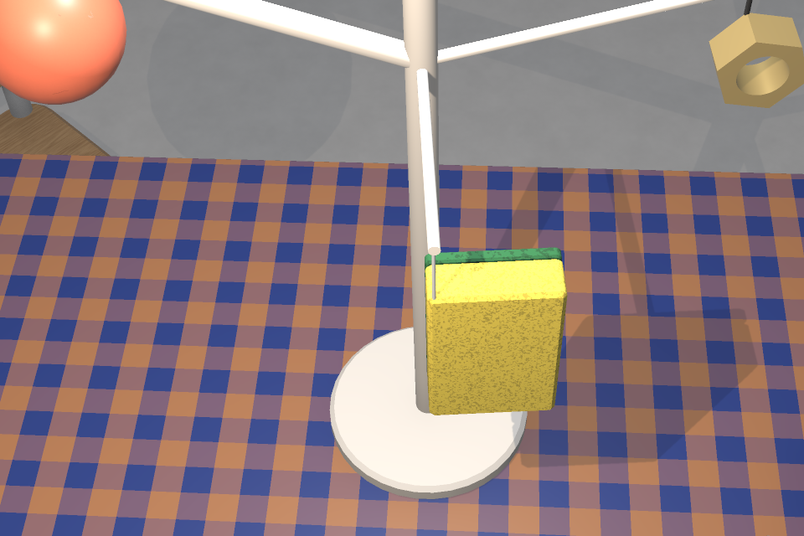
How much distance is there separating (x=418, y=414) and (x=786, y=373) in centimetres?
24.5

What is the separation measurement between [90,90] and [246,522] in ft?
1.067

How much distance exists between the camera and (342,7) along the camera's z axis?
253.9 centimetres

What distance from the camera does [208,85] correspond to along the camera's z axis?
7.931 feet

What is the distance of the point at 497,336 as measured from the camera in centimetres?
61.0

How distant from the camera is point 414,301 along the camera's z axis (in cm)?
77.2

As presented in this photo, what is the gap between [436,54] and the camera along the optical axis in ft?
2.053

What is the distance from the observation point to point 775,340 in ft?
2.962

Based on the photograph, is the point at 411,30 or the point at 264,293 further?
the point at 264,293

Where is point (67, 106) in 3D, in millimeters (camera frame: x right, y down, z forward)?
(-592, -285, 2393)

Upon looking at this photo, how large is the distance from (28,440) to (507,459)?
1.008 ft

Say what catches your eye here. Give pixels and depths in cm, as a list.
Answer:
- nut (750,46): 60.6 cm

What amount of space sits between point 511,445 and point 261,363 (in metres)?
0.179

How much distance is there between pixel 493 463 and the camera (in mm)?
834

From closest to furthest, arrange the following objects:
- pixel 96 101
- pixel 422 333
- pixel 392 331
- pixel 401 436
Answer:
pixel 422 333 < pixel 401 436 < pixel 392 331 < pixel 96 101

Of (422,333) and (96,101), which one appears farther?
(96,101)

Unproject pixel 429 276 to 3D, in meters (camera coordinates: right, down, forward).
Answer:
(0.012, 0.004, 0.596)

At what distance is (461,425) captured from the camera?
0.851m
